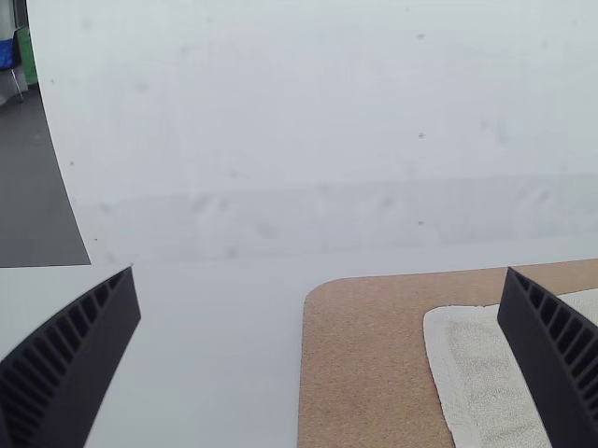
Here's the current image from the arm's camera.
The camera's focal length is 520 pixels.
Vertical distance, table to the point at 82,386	22.7 cm
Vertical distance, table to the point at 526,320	21.6 cm
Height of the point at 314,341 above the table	0.0 cm
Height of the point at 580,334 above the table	22.8 cm
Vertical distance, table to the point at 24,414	23.7 cm
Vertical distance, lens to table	30.1 cm
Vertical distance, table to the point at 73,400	22.8 cm
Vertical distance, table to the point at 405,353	0.0 cm
